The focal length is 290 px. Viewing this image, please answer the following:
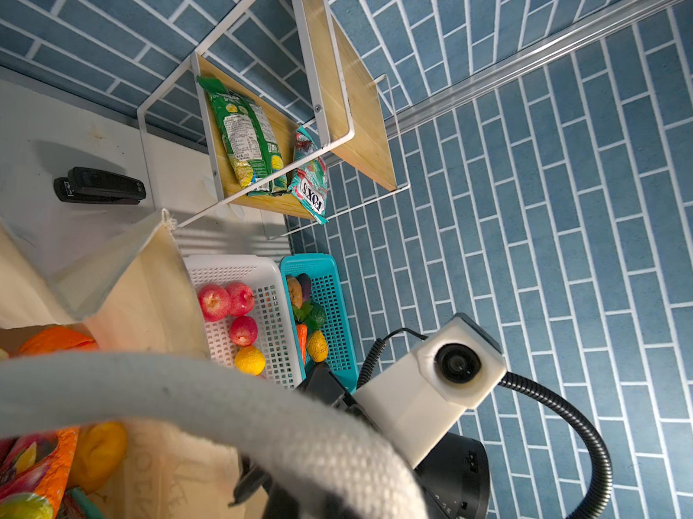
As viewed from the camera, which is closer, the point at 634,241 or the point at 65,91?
the point at 65,91

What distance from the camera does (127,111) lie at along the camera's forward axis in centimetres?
46.9

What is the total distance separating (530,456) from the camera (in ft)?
2.17

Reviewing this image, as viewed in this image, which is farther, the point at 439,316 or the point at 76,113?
the point at 439,316

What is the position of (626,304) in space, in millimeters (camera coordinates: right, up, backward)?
(510, -81, -601)

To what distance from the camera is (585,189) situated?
62.3cm

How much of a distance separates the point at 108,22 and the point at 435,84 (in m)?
0.57

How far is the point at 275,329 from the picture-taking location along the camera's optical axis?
0.55 m

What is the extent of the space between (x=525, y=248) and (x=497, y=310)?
0.13 m

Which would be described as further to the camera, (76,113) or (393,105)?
(393,105)

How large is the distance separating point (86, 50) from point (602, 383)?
0.99 metres

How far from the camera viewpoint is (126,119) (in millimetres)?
462

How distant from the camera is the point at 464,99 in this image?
2.270 feet

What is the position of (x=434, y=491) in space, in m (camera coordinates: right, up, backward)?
(0.021, -0.053, -0.070)

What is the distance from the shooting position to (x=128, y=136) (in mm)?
453

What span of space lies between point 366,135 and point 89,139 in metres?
0.41

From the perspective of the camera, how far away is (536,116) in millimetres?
648
